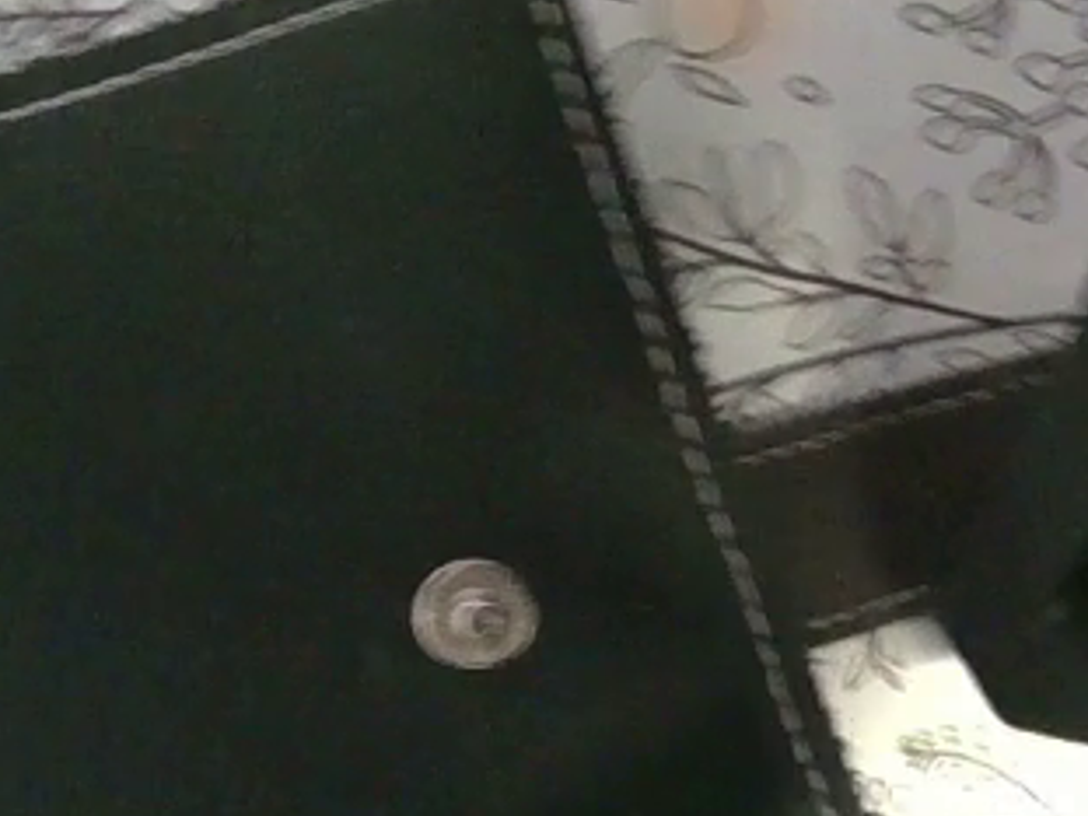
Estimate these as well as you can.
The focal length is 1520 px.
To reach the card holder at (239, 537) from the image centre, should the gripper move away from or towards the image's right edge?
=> Away from
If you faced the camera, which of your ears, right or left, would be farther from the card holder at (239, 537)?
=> Left
